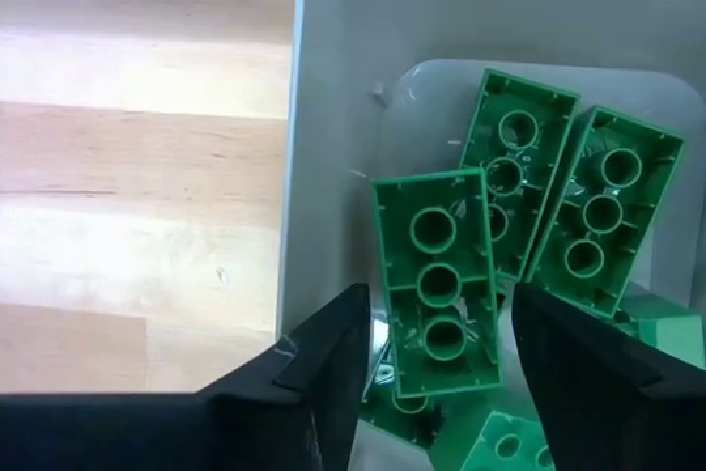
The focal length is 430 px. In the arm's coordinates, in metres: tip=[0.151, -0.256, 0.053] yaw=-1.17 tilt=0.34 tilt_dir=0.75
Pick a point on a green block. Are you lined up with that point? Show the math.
Green block: pixel (437, 283)
Where the gripper would land: (452, 304)
Error right in the image ≈ -0.004 m
Error up in the image ≈ 0.007 m
Image right, in the arm's axes = (cos(yaw), sin(yaw)) = (cos(-1.17), sin(-1.17)) = (0.390, -0.921)
Image up, in the arm's axes = (-sin(yaw), cos(yaw)) = (0.921, 0.390)
Move = error right × image right + error up × image up = -0.004 × (0.390, -0.921) + 0.007 × (0.921, 0.390) = (0.005, 0.006) m
Goal = tip + move = (0.151, -0.256) + (0.005, 0.006) = (0.156, -0.250) m
Length of the move = √(0.005² + 0.006²) = 0.008 m
Lined up (within 0.02 m)? 0.008 < 0.02, so yes
